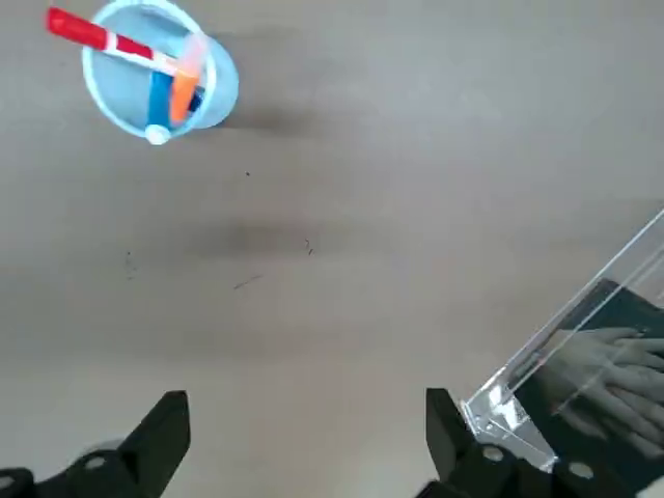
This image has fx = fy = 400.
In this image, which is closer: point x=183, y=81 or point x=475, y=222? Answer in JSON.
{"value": "point x=183, y=81"}

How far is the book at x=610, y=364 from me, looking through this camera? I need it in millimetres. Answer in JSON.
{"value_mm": 378}

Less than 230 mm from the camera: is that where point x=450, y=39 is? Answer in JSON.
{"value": false}

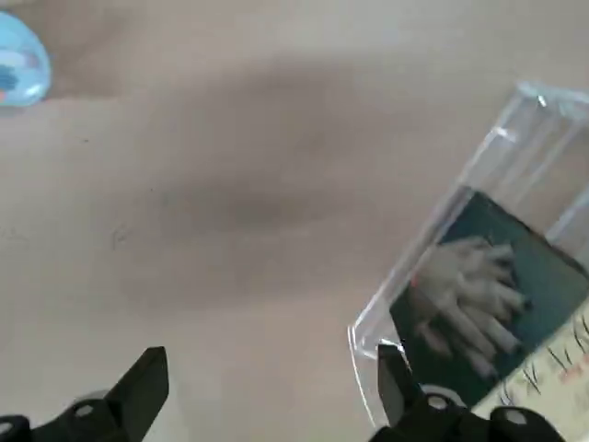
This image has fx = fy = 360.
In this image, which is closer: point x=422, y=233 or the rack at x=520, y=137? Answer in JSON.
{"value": "rack at x=520, y=137"}

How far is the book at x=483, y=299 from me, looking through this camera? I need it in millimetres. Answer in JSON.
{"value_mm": 287}

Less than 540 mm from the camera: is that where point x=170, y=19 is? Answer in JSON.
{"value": true}

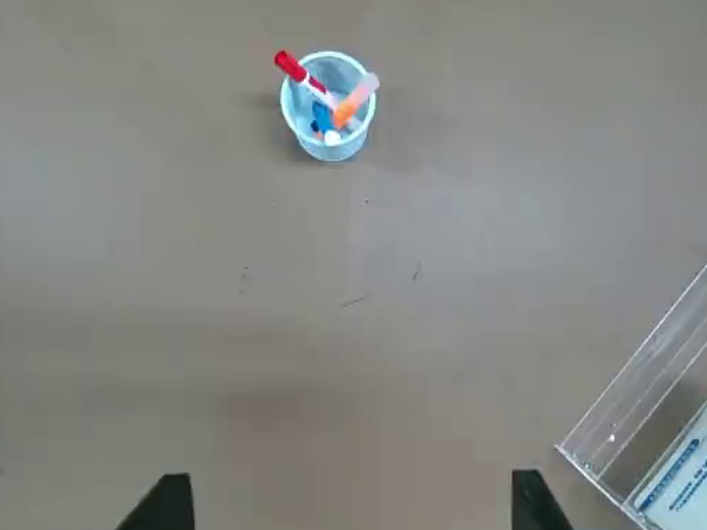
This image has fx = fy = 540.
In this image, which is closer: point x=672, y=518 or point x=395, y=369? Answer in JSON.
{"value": "point x=672, y=518"}

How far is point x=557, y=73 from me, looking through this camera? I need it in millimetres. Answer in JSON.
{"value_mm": 611}

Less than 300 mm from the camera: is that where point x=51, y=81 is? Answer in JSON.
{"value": false}

